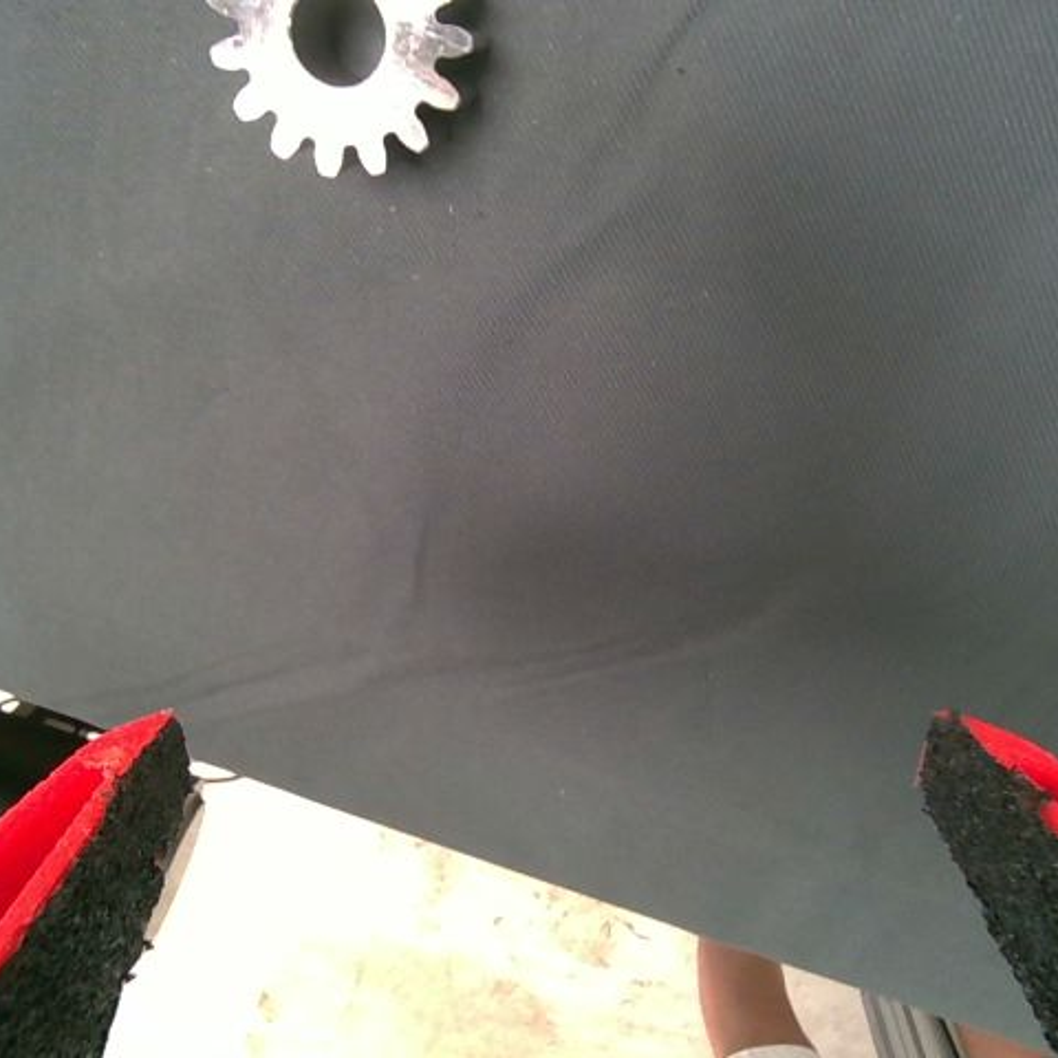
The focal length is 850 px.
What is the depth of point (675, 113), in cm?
15.3
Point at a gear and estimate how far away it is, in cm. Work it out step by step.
Pixel: (336, 115)
Opposite edges: (241, 89), (455, 89)
Size in the image = 455 - 241 = 214 px
Actual size ≈ 3.5 cm
Distance from the camera = focal length · actual size / size in the image = 850 · 3.5 / 214 = 13.9 cm
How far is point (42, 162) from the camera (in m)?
0.17
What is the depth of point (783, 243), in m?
0.16
